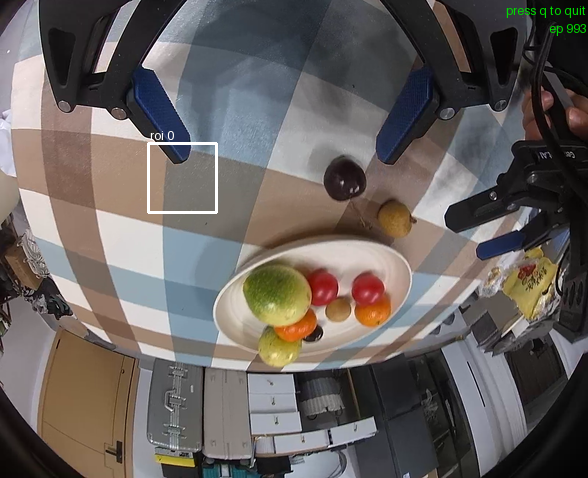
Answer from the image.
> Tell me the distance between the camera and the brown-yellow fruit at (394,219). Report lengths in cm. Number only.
17.0
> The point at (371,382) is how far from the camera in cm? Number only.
165.0
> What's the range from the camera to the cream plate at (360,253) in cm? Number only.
21.7
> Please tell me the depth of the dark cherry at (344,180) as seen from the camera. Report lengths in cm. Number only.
14.5
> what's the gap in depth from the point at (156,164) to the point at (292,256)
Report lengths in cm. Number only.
6.3
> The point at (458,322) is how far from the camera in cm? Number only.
197.3
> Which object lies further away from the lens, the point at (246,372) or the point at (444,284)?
point at (246,372)
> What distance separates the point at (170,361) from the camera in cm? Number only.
130.0
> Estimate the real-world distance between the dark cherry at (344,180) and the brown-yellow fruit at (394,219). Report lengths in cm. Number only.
6.2
